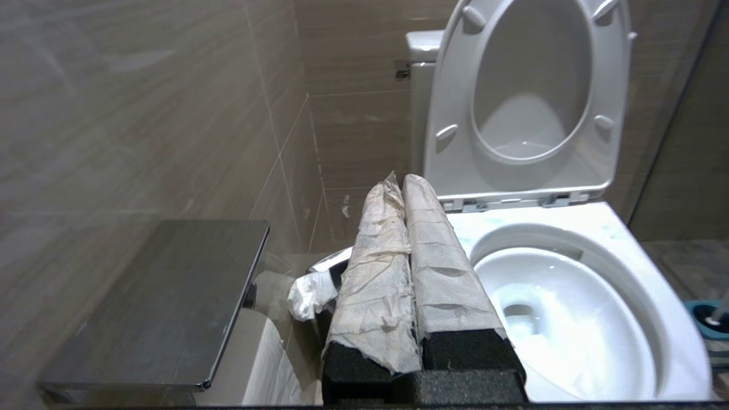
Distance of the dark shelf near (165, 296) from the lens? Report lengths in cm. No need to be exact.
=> 28 cm
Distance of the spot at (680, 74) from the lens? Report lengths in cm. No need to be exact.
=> 91 cm
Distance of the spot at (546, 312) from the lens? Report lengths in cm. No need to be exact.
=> 74 cm
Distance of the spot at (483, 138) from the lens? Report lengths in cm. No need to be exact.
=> 78 cm
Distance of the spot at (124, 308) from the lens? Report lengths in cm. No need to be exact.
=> 27 cm
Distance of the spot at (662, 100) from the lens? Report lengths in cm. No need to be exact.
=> 95 cm
